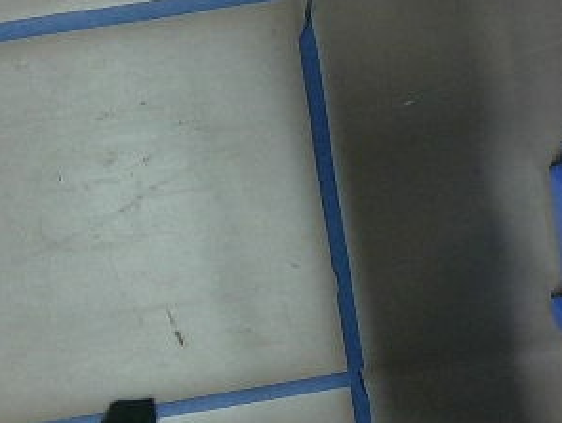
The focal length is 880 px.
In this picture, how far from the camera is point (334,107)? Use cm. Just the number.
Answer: 50.1
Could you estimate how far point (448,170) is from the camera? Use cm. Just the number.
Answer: 51.2
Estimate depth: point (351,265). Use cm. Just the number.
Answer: 53.0
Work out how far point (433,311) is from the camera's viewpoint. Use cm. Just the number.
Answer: 53.9
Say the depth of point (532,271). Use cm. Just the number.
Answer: 53.1
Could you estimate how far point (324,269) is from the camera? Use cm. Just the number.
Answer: 53.1
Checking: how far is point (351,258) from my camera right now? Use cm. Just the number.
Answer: 52.9
